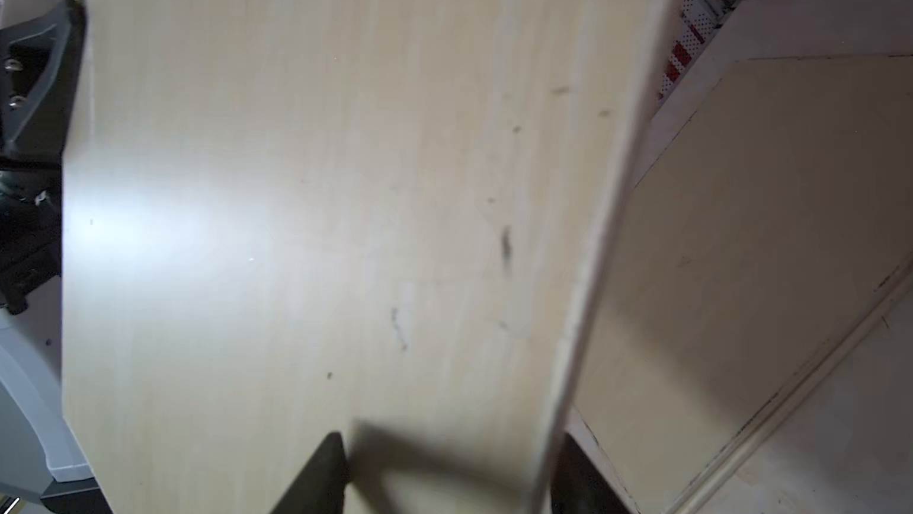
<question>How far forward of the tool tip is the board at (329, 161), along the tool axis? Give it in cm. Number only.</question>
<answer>2.8</answer>
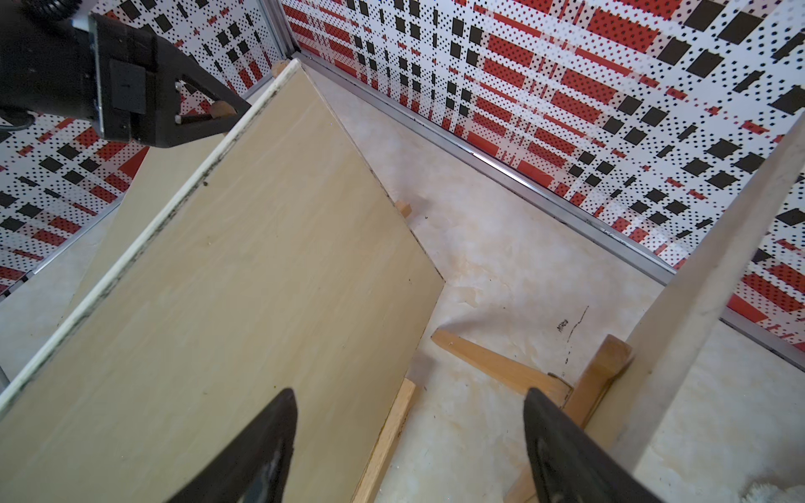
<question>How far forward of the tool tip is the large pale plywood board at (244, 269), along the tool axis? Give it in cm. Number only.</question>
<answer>8.2</answer>
